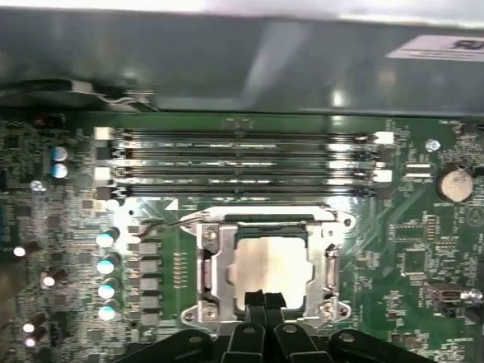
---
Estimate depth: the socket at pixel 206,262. Approximately 18.8 centimetres.
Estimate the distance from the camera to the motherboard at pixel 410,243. Approximately 20.2 centimetres.
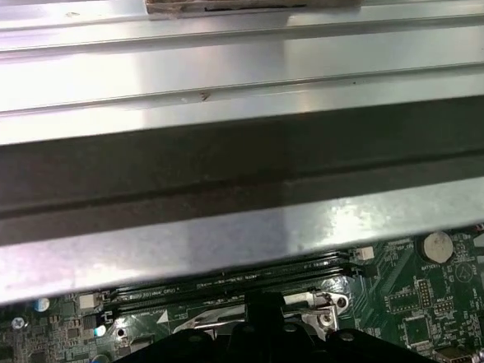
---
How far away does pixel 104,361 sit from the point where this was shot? Approximately 17.4 centimetres.
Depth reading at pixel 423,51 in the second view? Approximately 25.2 centimetres.
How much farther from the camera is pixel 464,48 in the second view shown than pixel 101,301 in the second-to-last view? 6.8 centimetres.
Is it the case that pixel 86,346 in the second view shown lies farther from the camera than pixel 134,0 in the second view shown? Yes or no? No.
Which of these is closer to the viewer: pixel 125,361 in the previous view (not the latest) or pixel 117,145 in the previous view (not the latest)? Pixel 125,361 in the previous view (not the latest).
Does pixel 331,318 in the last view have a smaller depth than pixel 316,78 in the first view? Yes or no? No.
